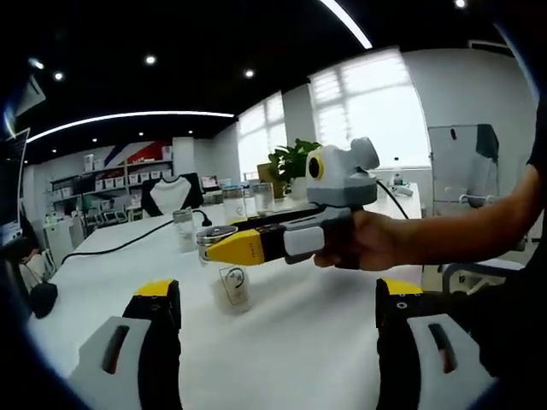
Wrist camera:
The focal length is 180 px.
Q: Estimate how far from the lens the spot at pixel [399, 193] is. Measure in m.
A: 0.767
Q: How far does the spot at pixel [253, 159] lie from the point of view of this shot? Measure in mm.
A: 3959
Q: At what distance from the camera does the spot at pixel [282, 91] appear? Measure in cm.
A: 296.4
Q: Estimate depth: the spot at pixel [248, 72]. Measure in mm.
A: 2298
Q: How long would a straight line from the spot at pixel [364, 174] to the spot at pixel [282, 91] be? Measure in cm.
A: 349.6
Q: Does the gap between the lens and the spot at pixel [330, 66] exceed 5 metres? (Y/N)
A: N
